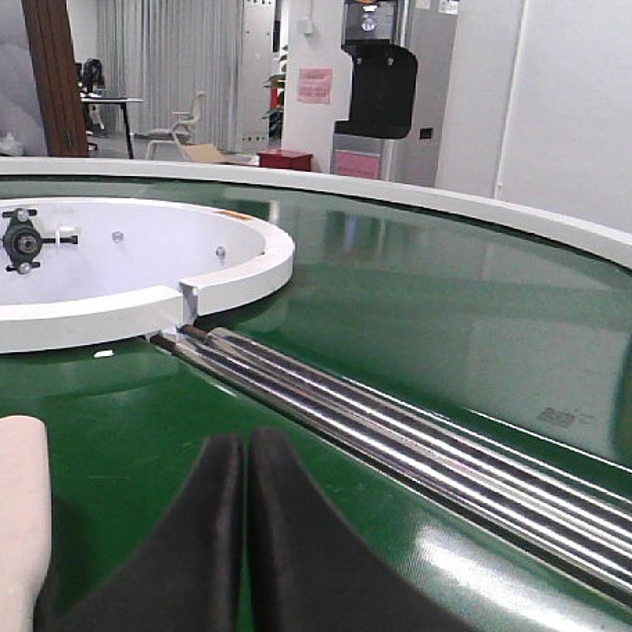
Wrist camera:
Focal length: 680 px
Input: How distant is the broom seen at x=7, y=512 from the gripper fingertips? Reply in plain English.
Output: 24.1 cm.
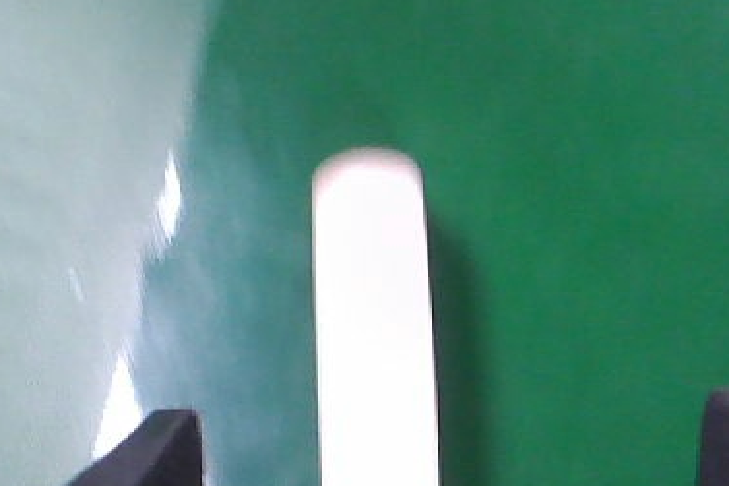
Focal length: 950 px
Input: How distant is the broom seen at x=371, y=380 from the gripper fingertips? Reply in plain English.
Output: 19.8 cm.
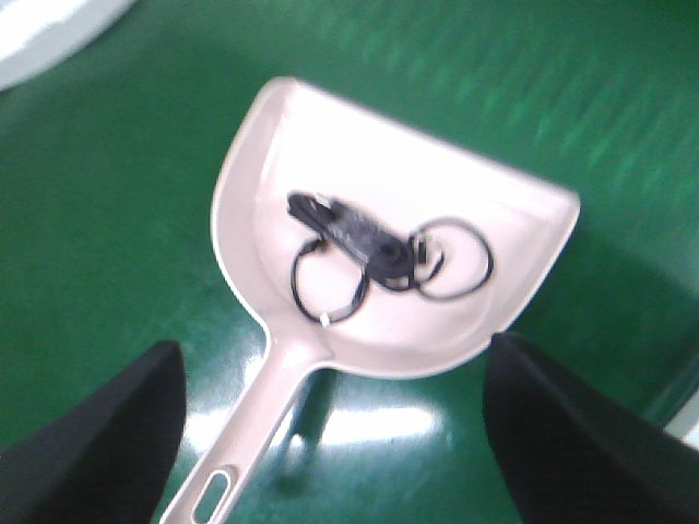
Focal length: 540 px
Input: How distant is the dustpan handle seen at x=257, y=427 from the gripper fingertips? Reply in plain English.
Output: 21.0 cm.
